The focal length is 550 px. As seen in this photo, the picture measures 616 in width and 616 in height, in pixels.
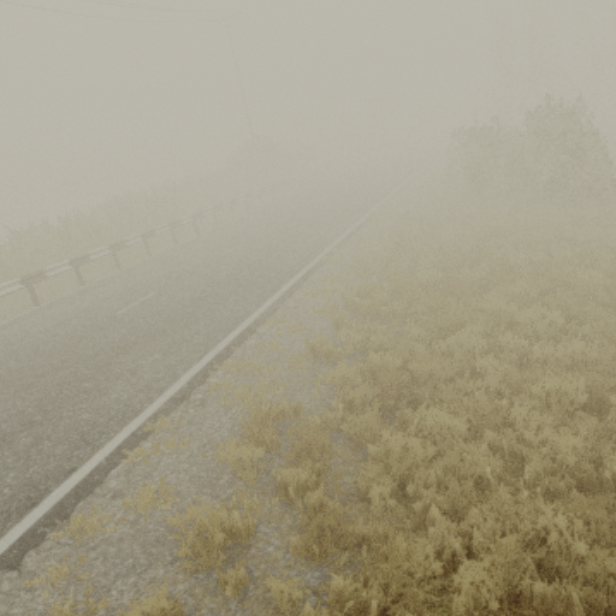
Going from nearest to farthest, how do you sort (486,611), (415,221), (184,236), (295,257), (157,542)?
(486,611), (157,542), (295,257), (415,221), (184,236)

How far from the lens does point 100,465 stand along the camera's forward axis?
7178 millimetres

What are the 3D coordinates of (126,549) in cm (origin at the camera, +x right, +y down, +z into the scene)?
(-186, 251, 563)

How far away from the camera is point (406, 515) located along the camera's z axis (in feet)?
18.1

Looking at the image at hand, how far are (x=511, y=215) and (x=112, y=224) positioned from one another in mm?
16263

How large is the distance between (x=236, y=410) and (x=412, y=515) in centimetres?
351

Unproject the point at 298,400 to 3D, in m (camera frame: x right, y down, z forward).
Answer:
(-0.12, 1.42, 8.30)

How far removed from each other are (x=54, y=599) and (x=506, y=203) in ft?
62.9

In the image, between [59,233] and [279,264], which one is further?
[59,233]

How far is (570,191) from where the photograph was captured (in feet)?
62.7

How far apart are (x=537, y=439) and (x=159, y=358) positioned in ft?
23.4

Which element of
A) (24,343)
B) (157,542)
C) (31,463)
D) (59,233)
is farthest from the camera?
(59,233)

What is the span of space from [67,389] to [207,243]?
513 inches

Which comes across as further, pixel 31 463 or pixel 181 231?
pixel 181 231

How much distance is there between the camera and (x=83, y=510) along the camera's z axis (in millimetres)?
6429

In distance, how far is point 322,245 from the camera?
61.4ft

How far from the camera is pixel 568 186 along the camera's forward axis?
19562mm

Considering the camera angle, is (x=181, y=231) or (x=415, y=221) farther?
(x=181, y=231)

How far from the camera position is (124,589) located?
5066 millimetres

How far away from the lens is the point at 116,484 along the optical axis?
6859mm

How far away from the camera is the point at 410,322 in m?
10.1

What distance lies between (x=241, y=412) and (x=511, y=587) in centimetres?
489
